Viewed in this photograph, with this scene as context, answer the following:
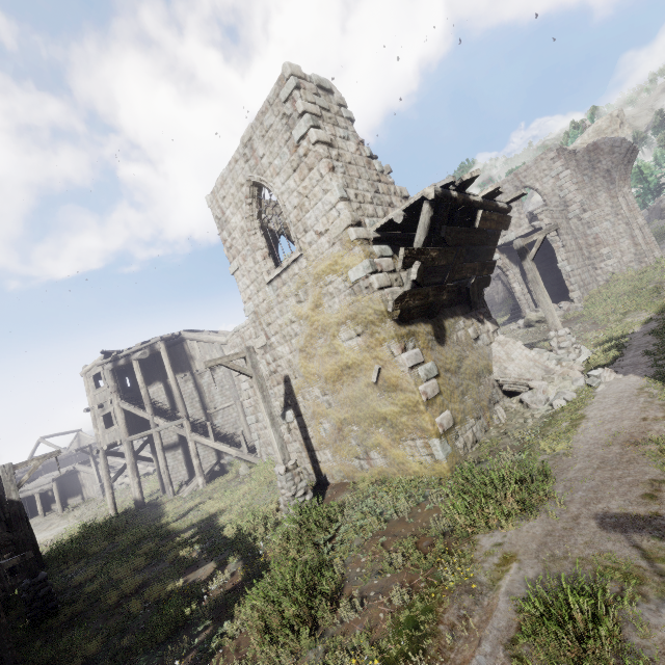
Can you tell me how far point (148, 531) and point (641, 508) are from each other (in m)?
17.2

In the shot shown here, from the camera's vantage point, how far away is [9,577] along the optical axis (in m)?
12.8

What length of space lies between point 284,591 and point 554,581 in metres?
4.04

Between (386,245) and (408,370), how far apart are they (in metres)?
3.42

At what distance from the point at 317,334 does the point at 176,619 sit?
7360 mm

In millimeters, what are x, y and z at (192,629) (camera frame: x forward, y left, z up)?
(6602, 2775, -5890)

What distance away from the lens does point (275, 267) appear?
450 inches

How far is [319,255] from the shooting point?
930 cm

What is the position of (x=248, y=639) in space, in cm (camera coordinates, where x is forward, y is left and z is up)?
(589, 148, -544)

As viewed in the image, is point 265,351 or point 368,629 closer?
point 368,629

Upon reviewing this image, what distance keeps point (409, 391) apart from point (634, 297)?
50.4 feet

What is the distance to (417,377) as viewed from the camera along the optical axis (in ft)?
26.4

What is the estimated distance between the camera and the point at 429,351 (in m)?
8.74

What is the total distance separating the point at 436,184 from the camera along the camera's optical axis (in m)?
7.42

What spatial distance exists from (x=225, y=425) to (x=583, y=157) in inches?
1230

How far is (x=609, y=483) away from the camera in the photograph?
5.21 metres

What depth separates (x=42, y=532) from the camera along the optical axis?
25578 mm

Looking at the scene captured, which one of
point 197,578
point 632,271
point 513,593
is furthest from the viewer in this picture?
point 632,271

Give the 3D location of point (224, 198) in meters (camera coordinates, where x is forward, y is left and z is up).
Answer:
(12.17, 3.94, 4.89)

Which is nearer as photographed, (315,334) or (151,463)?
(315,334)

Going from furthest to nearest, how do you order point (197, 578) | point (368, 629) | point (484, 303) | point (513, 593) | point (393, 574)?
1. point (484, 303)
2. point (197, 578)
3. point (393, 574)
4. point (368, 629)
5. point (513, 593)

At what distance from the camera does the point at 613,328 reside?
13.1 m
